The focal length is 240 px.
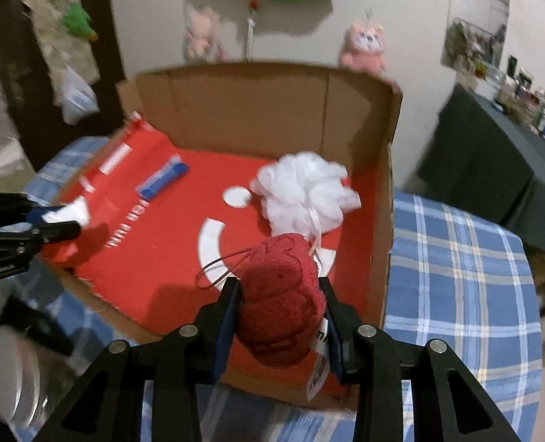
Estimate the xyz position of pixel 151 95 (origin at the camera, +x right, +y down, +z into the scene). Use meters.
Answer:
(-0.182, -0.189, 0.298)

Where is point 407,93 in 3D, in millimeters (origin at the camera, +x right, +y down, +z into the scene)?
(593, -567, 849)

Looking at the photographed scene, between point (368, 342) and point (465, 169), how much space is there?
0.89 meters

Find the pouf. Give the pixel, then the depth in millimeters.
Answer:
(307, 195), 216 millimeters

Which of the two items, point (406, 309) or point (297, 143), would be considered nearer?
point (406, 309)

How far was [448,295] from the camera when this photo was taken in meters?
0.19

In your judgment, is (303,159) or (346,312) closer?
(346,312)

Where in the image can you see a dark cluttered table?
[514,160]

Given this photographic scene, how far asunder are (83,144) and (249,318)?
62.6 cm

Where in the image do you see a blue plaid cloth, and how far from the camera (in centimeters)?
(459,278), 20.3 centimeters

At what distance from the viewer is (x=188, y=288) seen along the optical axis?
0.21 meters

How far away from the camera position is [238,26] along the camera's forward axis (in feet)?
2.79

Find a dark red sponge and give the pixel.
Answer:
(281, 298)

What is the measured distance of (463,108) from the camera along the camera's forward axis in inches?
25.38

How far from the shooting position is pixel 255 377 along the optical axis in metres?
0.15

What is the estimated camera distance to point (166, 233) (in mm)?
253

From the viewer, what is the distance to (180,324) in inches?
7.33

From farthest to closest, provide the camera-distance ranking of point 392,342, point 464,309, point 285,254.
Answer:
point 464,309 > point 285,254 > point 392,342

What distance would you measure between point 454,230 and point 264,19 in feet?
3.57

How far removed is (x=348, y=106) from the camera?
9.27 inches

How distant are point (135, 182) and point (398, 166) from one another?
1214mm
